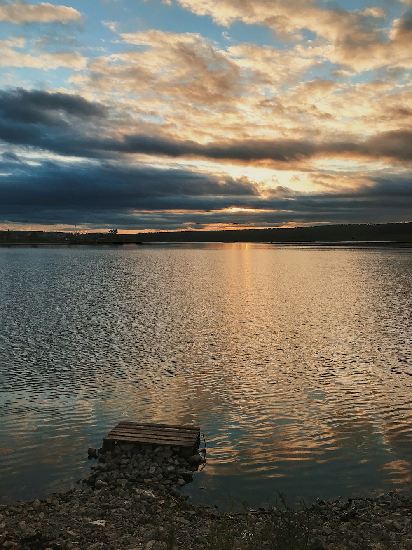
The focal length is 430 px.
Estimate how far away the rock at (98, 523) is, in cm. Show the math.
Edge pixels: (89, 521), (106, 525)
Physical span ≈ 33.0 cm
Span in pixels = √((106 − 89)² + (525 − 521)²) = 17 px
Depth = focal length × physical span ÷ span in pixels = 430 × 33.0 ÷ 17 = 834.7 cm
